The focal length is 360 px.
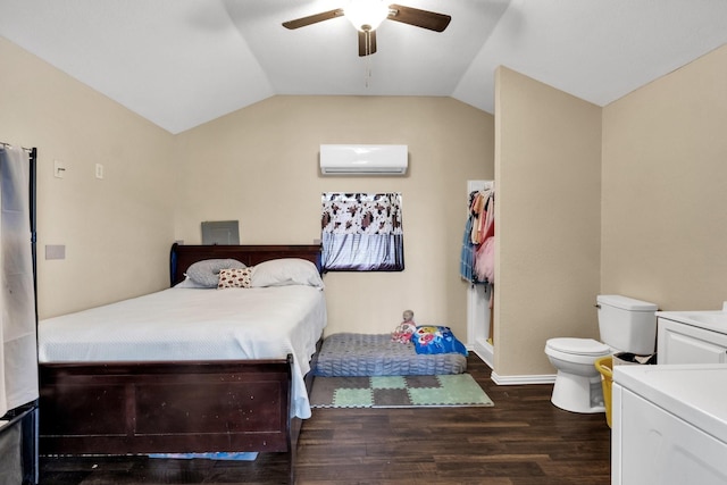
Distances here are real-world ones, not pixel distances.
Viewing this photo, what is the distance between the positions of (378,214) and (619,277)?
216 centimetres

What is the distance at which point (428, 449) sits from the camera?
2016mm

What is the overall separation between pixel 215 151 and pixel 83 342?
2.50 m

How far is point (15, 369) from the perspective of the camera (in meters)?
1.56

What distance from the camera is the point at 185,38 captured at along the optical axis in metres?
2.47

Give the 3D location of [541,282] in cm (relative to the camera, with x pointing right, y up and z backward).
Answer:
(145, -33, -292)

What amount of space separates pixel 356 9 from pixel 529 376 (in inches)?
113

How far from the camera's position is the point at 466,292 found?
3809 mm

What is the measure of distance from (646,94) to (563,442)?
2383 mm

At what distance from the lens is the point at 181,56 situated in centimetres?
263

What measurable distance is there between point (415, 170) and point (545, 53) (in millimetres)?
1559

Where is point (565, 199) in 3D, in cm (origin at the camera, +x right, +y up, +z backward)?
(165, 35, -292)

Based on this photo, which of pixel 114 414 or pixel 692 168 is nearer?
pixel 114 414

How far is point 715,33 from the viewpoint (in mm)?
1959

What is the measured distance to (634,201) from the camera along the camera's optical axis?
2.61 metres

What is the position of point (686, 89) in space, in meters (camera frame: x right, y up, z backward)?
(2.00, 0.95, -2.21)

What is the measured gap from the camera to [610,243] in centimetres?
284

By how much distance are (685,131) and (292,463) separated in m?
2.96

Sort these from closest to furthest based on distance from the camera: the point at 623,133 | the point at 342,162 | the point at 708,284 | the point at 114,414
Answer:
the point at 114,414 < the point at 708,284 < the point at 623,133 < the point at 342,162

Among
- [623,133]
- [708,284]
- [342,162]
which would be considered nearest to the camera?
[708,284]

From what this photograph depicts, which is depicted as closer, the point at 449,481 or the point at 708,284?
the point at 449,481

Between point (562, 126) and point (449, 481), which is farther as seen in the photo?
point (562, 126)

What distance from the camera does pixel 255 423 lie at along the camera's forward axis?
1.70m
